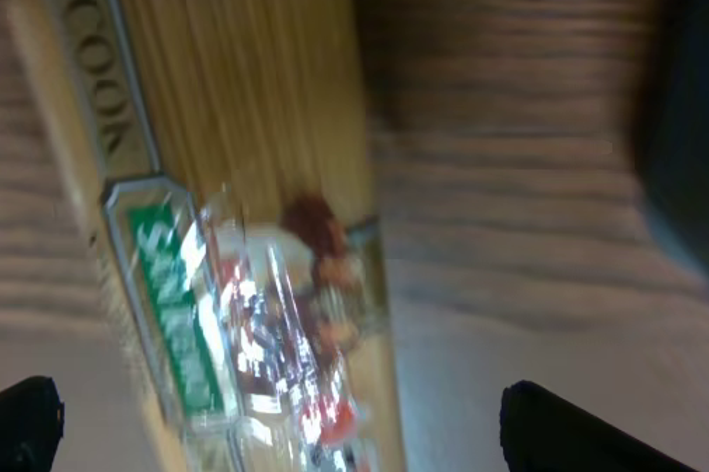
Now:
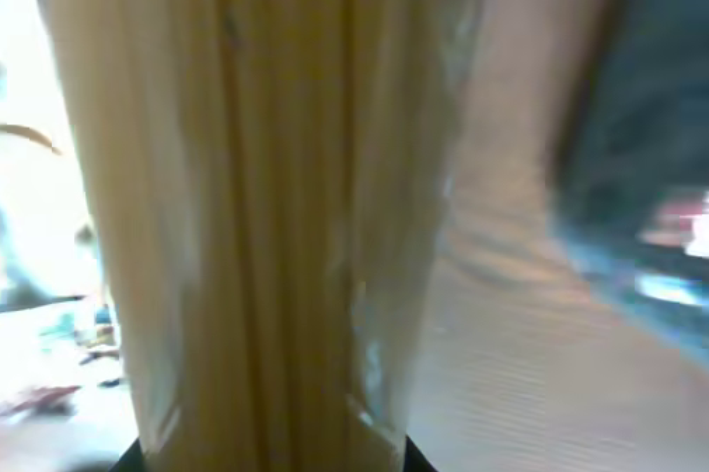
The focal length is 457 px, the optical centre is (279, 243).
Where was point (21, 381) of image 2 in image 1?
out of view
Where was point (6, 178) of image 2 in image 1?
out of view
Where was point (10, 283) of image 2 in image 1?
out of view
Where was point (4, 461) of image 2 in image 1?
out of view
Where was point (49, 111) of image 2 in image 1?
out of view
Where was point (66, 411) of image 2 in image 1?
out of view
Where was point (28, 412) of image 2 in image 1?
out of view
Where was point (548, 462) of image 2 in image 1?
out of view
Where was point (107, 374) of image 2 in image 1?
out of view
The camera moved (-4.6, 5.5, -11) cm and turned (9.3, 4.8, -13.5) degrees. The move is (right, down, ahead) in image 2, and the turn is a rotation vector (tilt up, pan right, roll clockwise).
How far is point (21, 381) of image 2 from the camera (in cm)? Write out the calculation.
In image 1: out of view, so can't triangulate
Estimated depth ~ 24.7 cm
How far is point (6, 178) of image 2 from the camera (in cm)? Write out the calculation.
In image 1: out of view, so can't triangulate
Estimated depth ~ 23.2 cm
